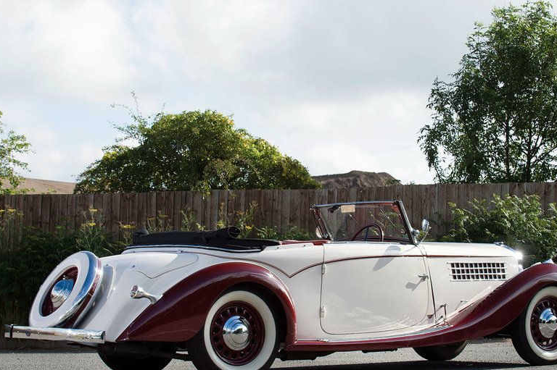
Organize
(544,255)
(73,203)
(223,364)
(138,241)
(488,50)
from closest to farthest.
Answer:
(223,364)
(138,241)
(544,255)
(73,203)
(488,50)

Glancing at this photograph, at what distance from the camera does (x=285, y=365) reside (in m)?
8.82

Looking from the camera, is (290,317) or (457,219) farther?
(457,219)

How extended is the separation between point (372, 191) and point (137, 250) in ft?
22.7

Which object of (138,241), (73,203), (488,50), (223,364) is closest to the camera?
(223,364)

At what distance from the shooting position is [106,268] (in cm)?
693

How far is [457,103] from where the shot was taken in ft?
71.2

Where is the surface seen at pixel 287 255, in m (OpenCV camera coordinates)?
(0.08, 0.58, 7.00)

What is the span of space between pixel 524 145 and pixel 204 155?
8.23 metres

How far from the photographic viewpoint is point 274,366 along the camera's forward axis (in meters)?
8.50

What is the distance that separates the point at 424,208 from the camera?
1350 centimetres

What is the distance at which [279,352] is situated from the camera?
694cm

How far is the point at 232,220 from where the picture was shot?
14.1 meters

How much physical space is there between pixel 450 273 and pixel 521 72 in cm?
1368

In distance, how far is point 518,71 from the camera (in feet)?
67.0

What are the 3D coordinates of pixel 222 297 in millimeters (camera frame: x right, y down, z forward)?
(-429, 859, 6457)

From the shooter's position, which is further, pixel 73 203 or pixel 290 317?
pixel 73 203

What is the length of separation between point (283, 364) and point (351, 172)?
20.4 m

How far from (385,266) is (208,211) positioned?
7.13 metres

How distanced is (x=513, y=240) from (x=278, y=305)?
6.38 m

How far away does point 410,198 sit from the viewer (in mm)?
13580

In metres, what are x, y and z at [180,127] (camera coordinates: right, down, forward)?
(-2.55, -1.50, 22.11)

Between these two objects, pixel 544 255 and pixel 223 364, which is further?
pixel 544 255
